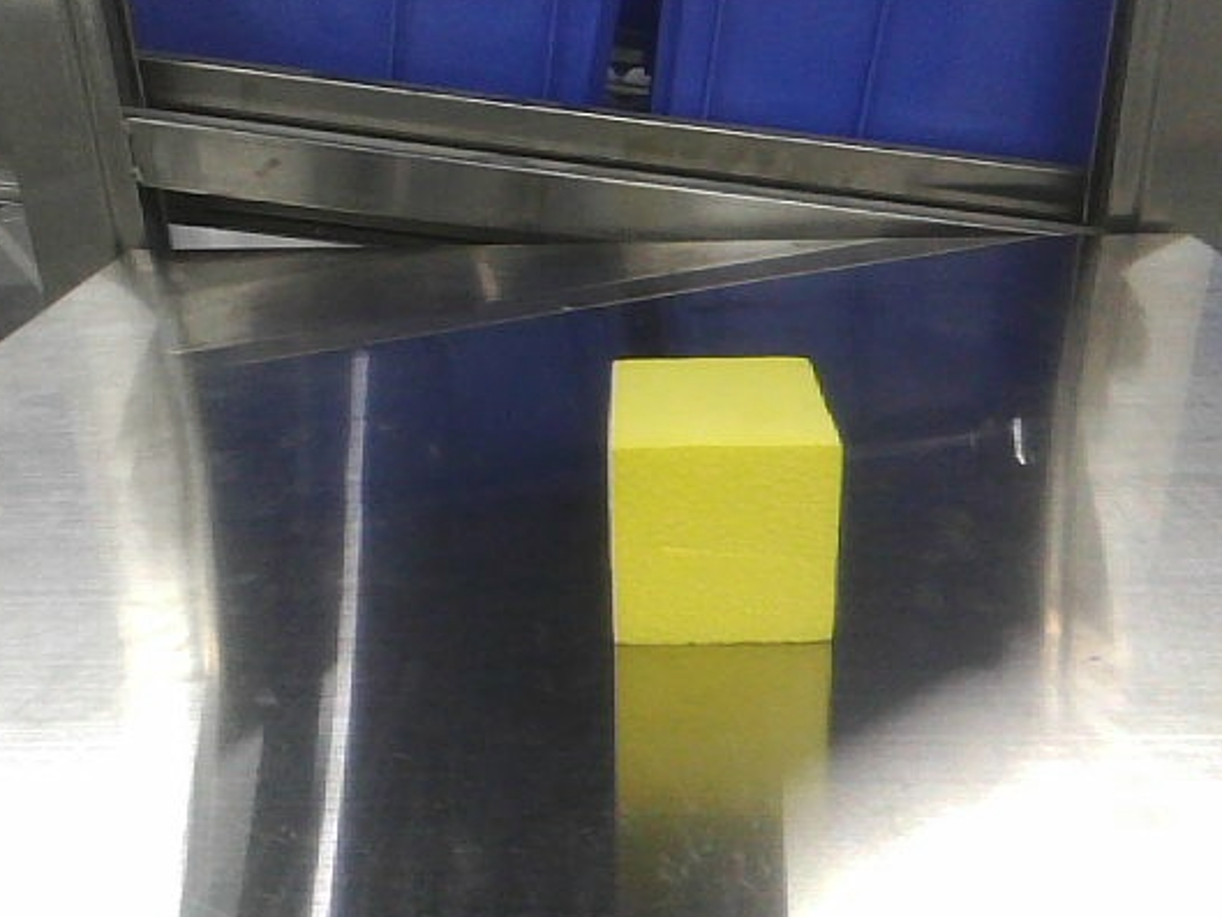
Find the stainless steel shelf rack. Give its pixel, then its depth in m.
(68, 197), 0.658 m
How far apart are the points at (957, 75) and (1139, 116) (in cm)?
11.5
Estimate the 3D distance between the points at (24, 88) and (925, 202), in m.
0.530
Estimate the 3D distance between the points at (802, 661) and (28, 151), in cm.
56.0
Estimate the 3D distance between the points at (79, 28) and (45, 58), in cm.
2.6
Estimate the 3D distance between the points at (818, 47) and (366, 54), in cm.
29.0
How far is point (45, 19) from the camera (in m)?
0.616
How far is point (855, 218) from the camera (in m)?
0.699
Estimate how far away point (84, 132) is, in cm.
64.4
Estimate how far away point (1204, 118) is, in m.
0.644
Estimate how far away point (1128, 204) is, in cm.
66.7
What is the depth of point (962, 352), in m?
0.771
